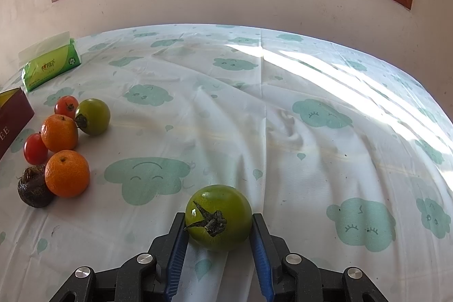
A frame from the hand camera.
**Pushing the orange near column 67, row 169 in a straight line until it touches the green tomato near column 217, row 212: which way does the orange near column 67, row 169 travel in the camera's view, right or left?**
right

**A person facing toward the camera: which side of the green tomato near column 217, row 212 is the orange near column 67, row 169 on for them, left or right?**
right

